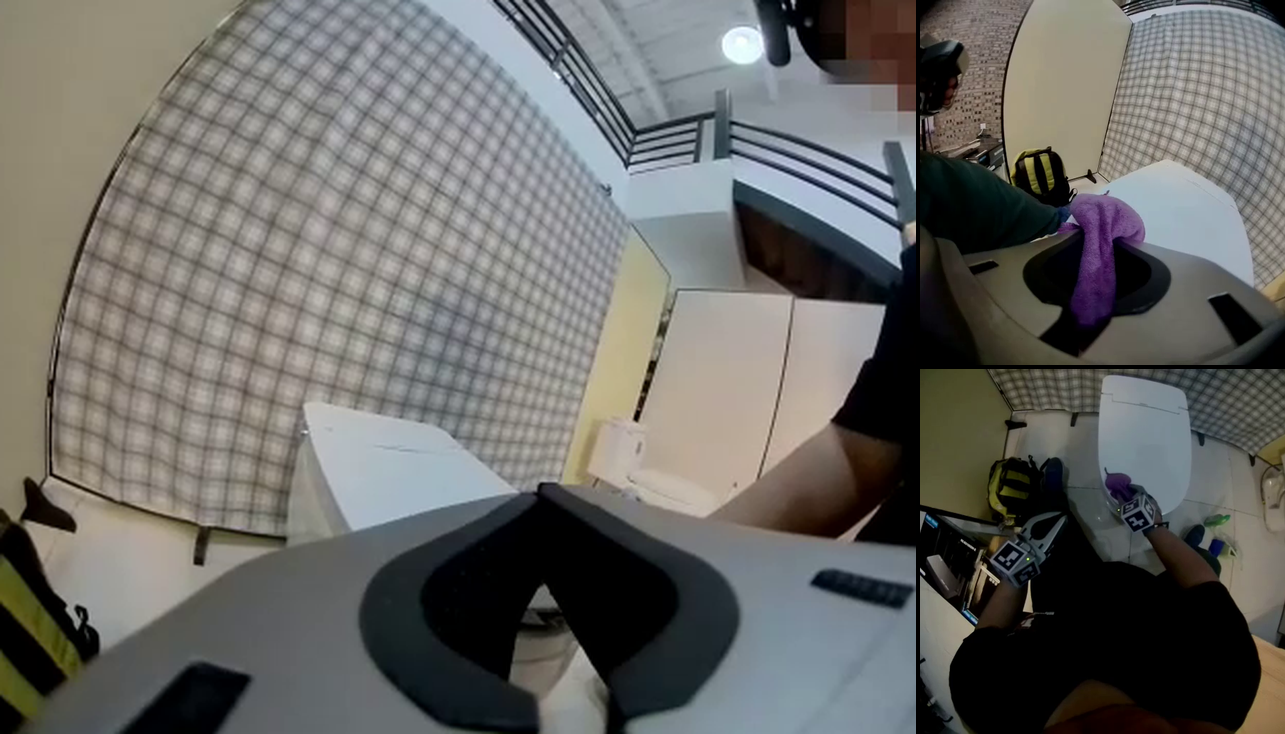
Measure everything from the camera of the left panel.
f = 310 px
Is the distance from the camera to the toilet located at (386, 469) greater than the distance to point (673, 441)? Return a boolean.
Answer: false
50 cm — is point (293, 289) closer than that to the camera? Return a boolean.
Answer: false
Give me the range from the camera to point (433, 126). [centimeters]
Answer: About 85.2 cm from the camera.
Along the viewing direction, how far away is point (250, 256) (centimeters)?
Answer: That's 71.8 cm.
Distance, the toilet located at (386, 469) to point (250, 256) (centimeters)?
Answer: Close to 61.4 cm.
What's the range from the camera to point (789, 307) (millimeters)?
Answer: Roughly 1343 mm from the viewpoint.
